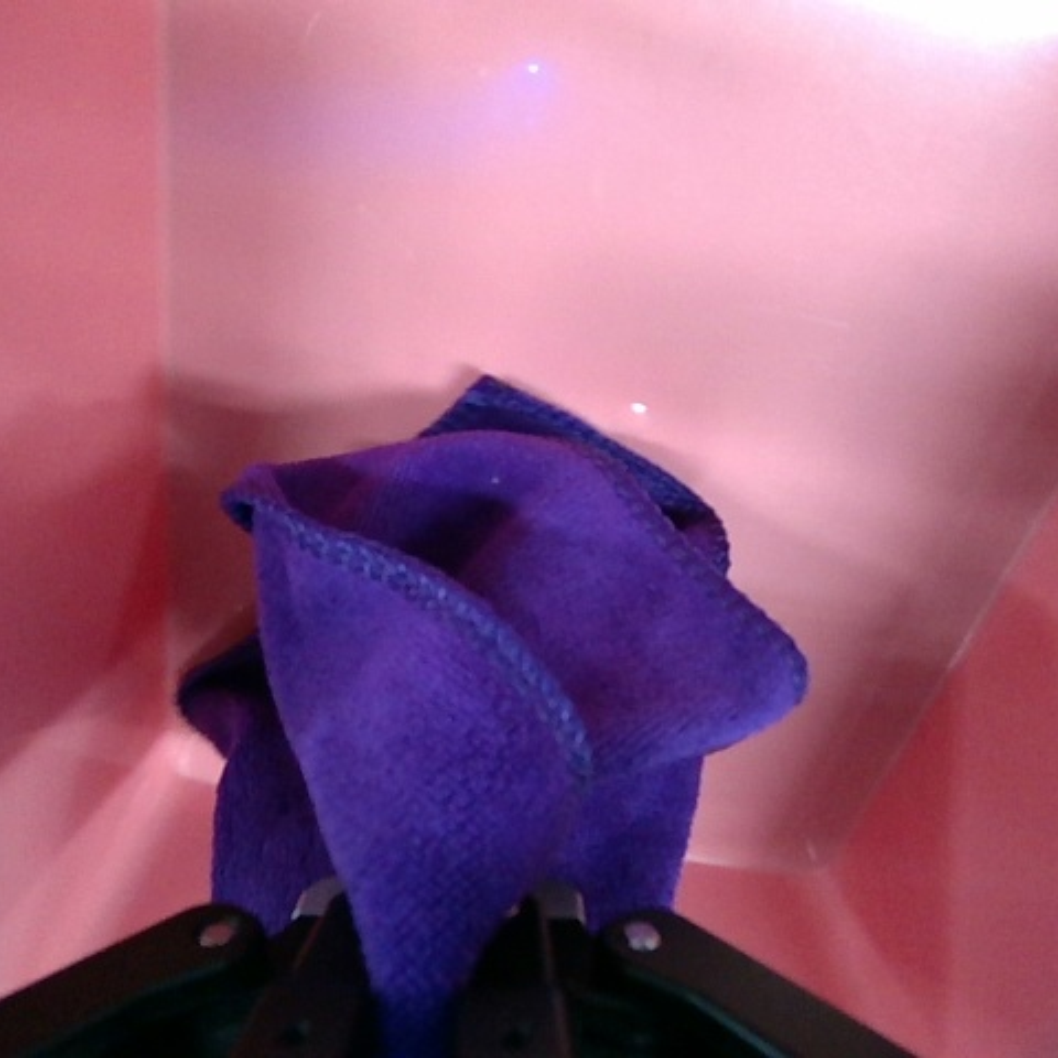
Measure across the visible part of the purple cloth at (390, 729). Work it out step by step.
Real size ≈ 13.3 cm
Opposite edges: (214, 846), (715, 517)
Size in pixels = √((715 − 214)² + (846 − 517)²) = 599 px
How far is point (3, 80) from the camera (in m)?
0.12
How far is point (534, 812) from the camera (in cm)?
11.6
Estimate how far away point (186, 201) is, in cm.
17.9
